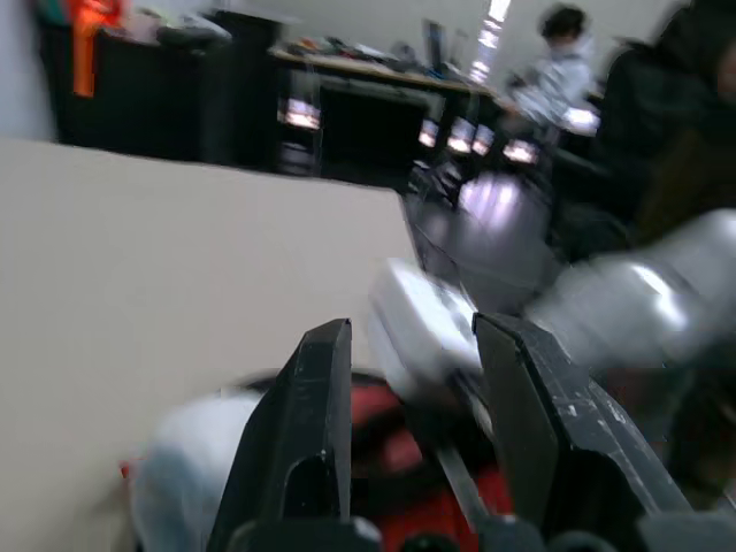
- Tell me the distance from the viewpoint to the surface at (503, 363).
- 8.3 cm
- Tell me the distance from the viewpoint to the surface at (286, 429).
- 6.2 cm
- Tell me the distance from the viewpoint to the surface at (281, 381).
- 7.3 cm
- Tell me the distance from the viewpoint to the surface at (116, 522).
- 19.2 cm
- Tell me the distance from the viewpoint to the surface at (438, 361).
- 12.8 cm
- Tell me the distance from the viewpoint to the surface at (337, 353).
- 8.0 cm
